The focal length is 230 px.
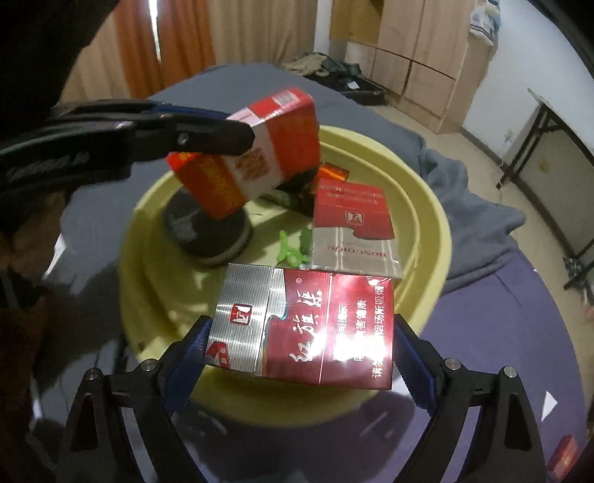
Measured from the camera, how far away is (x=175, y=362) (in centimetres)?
6.8

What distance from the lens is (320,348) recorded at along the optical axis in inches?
3.50

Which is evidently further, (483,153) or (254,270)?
(483,153)

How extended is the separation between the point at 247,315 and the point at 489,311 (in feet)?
0.72

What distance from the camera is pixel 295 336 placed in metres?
0.09

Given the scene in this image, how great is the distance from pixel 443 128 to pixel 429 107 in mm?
192

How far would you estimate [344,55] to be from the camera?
1.63m

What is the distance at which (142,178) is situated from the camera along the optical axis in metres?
0.21

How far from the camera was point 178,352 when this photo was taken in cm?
7.4

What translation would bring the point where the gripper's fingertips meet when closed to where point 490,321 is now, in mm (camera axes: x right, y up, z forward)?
(182, -35, 27)

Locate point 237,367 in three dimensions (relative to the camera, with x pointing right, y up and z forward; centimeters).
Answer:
(-2.5, -5.0, 8.5)

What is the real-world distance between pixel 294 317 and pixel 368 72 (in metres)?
2.32

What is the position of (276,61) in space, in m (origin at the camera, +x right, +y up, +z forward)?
(-0.162, 1.343, 1.290)

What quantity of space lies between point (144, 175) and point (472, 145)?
202.3cm

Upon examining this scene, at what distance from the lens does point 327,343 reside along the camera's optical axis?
0.09 meters

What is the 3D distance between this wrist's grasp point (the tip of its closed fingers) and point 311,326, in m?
0.04

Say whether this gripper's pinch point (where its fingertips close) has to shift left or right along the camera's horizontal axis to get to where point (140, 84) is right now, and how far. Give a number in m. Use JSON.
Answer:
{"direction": "left", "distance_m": 0.883}

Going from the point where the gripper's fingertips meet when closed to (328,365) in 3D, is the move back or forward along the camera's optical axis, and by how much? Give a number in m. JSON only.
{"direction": "back", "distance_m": 0.044}

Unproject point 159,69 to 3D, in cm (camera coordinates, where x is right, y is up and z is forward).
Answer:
(-76.8, 97.8, 83.2)

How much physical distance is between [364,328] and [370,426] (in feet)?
0.28

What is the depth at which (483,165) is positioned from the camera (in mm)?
1167

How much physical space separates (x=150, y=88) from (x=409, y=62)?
182.4 centimetres

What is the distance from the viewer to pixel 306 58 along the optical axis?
1363 mm

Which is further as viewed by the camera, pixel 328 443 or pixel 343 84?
pixel 343 84

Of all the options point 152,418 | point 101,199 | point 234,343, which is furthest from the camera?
point 101,199

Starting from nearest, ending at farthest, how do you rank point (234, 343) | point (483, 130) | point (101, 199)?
point (234, 343) < point (101, 199) < point (483, 130)
